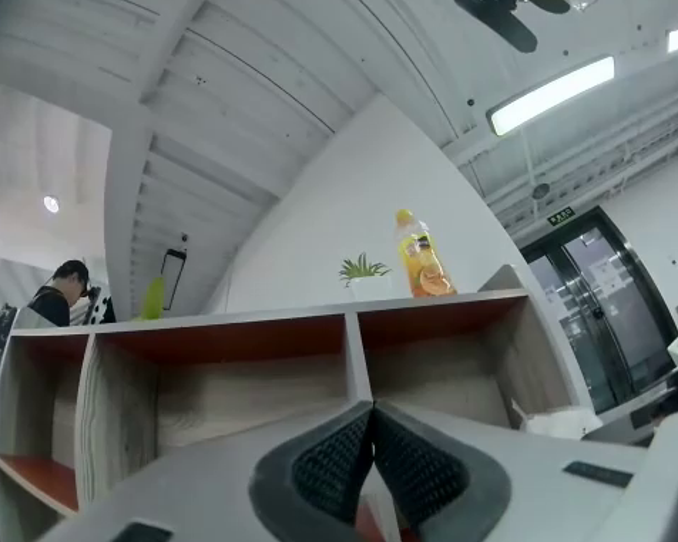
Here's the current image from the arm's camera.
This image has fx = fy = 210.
[request] Which of the point at 346,100 and the point at 429,208 is at the front, depth-wise?
[reply] the point at 429,208
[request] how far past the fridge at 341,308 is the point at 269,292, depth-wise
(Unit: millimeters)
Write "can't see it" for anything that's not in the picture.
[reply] can't see it
[request] Could you estimate how far the small green plant is from the camera (millimeters)? Write "can't see it" for anything that's not in the picture.
[reply] 283 mm
